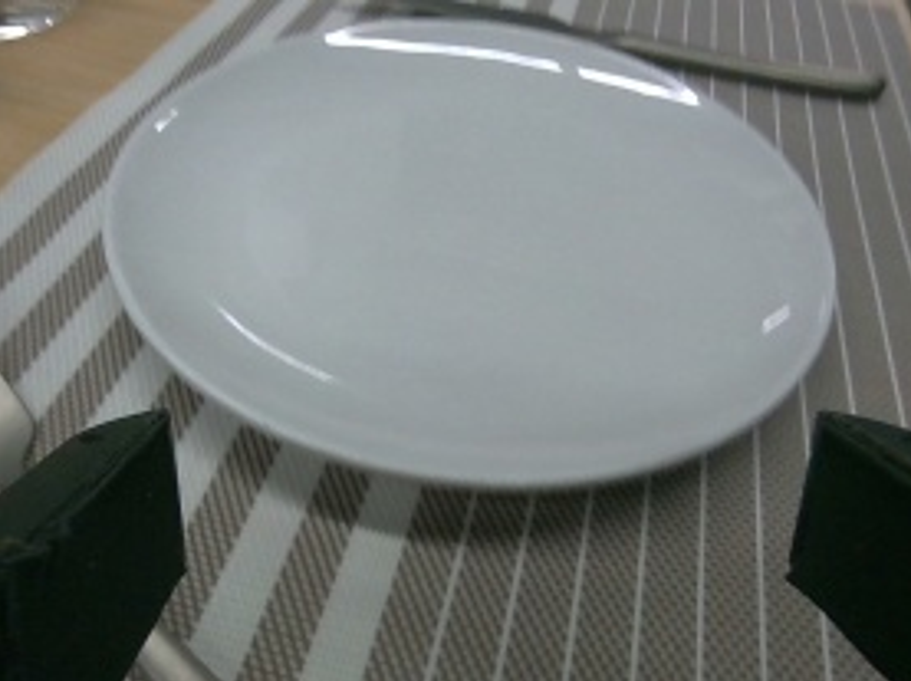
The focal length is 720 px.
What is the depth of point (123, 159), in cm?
19.9
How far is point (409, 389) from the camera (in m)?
0.174
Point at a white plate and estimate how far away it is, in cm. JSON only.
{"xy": [471, 258], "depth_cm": 20.7}
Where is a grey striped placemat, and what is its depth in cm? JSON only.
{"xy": [468, 639], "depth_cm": 14.1}
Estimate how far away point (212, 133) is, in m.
0.225
